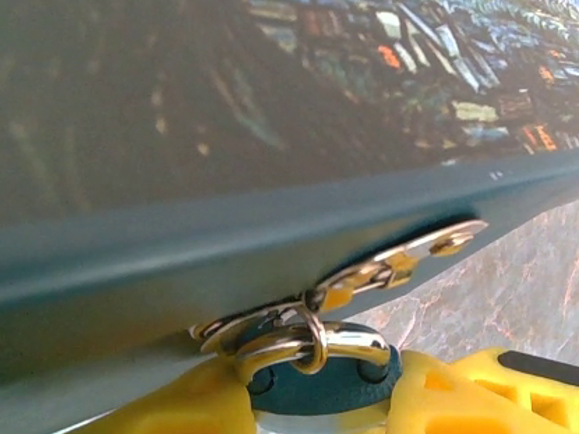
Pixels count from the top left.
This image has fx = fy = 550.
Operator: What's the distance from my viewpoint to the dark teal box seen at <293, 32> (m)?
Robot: About 0.066 metres.
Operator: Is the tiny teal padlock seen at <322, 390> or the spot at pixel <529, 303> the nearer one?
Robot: The tiny teal padlock seen at <322, 390>.
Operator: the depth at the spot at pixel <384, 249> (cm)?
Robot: About 7.6 centimetres.
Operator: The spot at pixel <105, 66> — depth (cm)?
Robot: About 5.1 centimetres.
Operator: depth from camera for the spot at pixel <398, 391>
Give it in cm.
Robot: About 8.0 centimetres.
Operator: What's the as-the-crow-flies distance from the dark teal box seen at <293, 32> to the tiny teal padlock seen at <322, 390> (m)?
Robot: About 0.053 metres.
